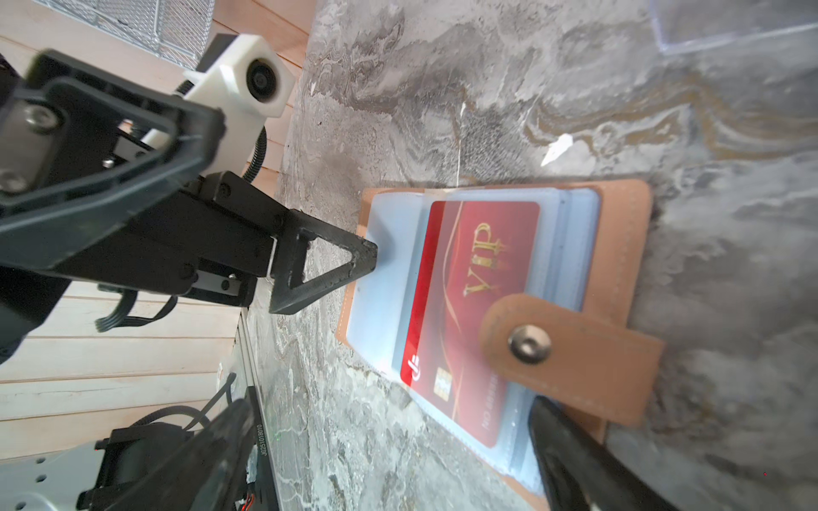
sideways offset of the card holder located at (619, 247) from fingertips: 2.6 in to the right
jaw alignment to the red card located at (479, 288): 1.3 in to the right, 1.0 in up
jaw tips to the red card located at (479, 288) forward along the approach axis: 1.4 in
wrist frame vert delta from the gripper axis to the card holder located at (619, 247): 2.0 in up
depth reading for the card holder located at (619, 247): 3.4 in
